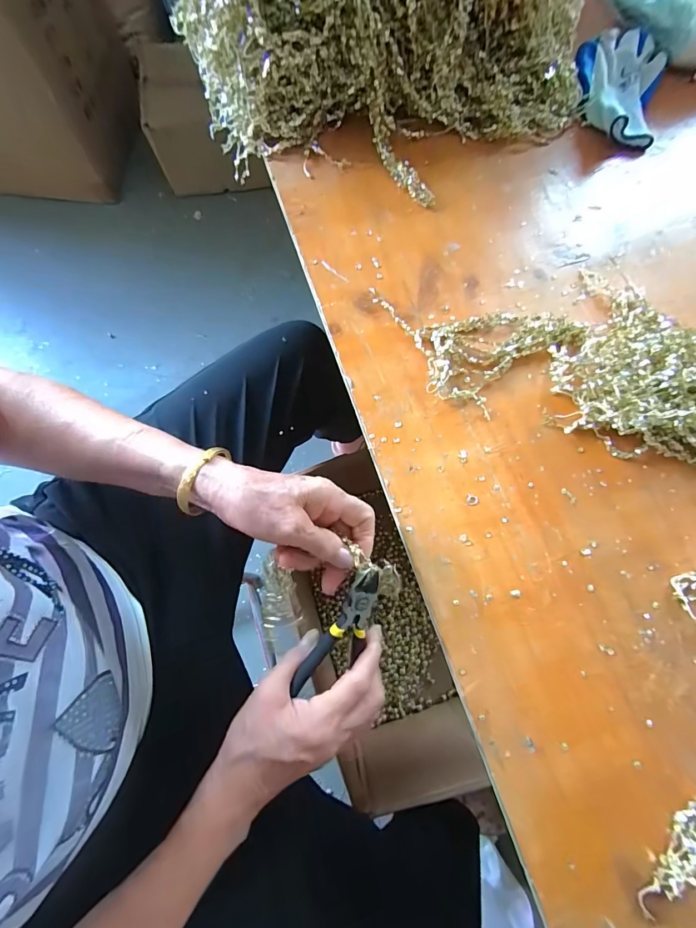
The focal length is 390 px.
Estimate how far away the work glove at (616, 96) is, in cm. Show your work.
Edges: (627, 27), (627, 148)
True size ≈ 14.3 cm
Apparent size = 148 - 27 = 121 px
Distance from the camera = focal length · true size / apparent size = 390 · 14.3 / 121 = 46.1 cm
